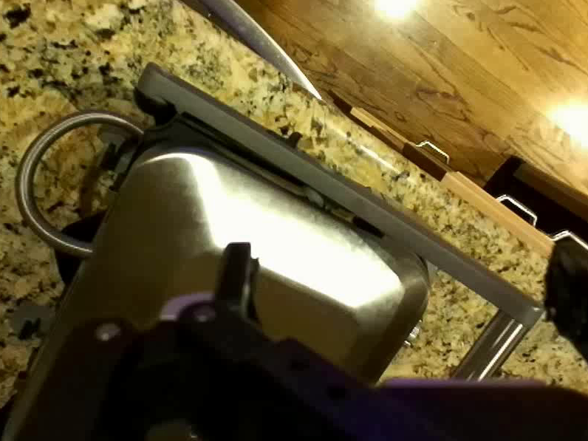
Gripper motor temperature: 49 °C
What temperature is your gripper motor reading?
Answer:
49 °C
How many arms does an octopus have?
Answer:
An octopus has eight arms.
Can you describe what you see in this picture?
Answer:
A shiny metal appliance with a long grey bar handle sits on a speckled stone countertop, with drawers and a wooden floor beyond it.
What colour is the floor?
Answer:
The floor is brown.
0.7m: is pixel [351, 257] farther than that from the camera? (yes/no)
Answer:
no
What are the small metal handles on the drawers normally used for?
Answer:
Pulling the drawers open
